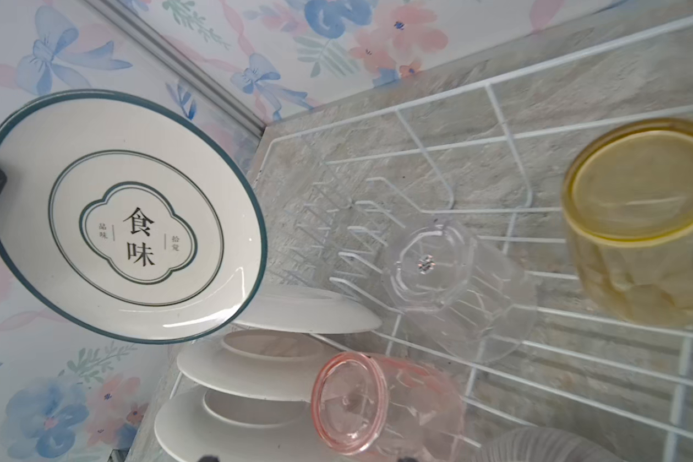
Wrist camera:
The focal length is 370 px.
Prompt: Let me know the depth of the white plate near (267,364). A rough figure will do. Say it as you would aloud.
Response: Thirty-one centimetres.

